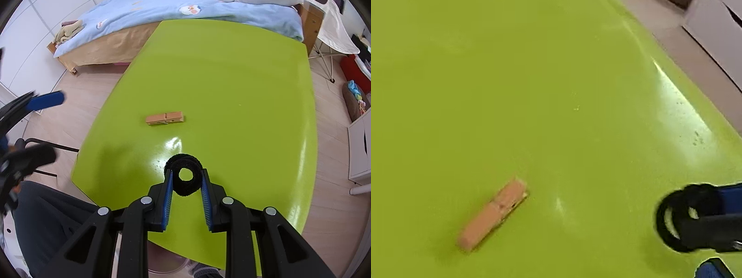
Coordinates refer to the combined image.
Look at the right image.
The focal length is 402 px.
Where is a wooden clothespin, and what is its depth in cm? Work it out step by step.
Location: (482, 226)
Edges: (461, 249), (523, 183)
Size in the image = √((523 - 461)² + (249 - 183)²) = 91 px
Real size ≈ 6.2 cm
Depth = focal length · real size / size in the image = 402 · 6.2 / 91 = 27.4 cm
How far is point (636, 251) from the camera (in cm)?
27.7
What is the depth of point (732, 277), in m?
0.095
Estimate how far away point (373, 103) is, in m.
0.304
